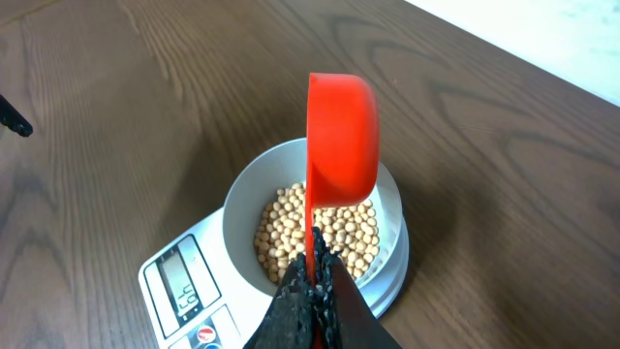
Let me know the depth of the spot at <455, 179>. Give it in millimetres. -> 290 millimetres
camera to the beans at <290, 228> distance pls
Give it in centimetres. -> 23.2 centimetres
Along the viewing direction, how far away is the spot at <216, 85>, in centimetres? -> 42.2 centimetres
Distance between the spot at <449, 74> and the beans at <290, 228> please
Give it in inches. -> 10.6 inches
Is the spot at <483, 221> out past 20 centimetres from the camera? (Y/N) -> Y
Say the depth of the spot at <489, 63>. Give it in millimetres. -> 362 millimetres
